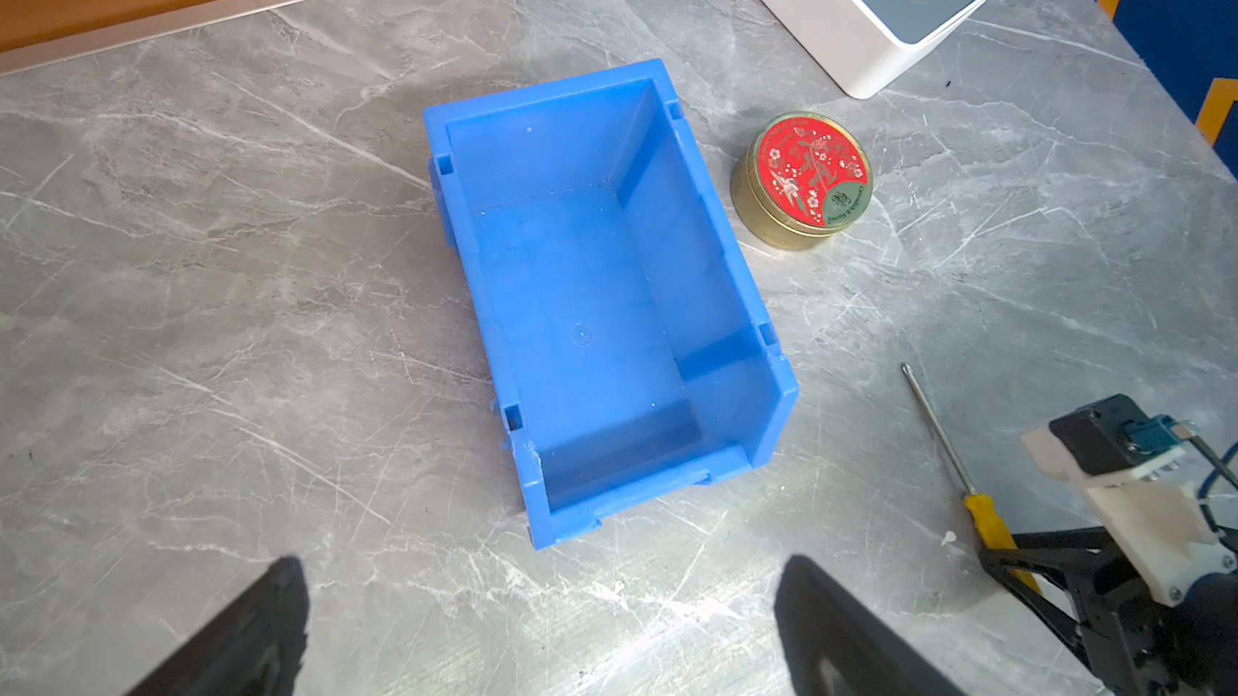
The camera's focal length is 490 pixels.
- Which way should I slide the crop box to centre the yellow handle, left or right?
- Right.
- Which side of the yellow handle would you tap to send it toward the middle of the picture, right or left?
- Right.
